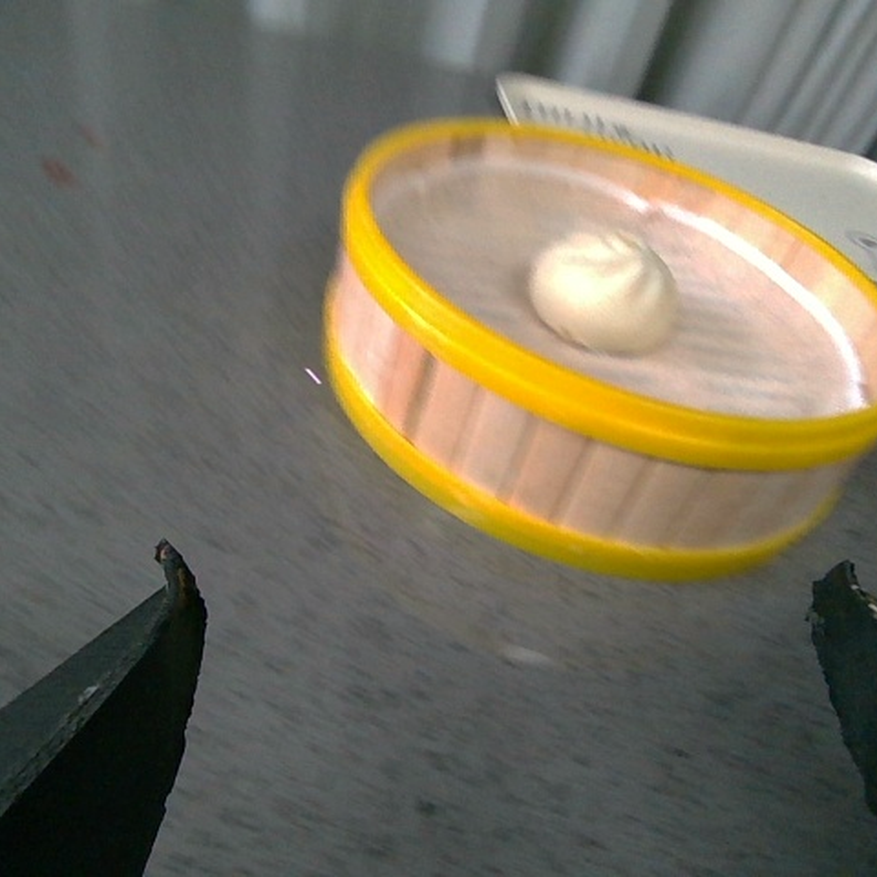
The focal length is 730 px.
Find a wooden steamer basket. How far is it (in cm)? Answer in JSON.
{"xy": [678, 461], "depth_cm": 20.1}
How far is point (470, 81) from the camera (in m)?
0.63
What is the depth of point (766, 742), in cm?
20.0
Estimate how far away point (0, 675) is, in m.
0.17
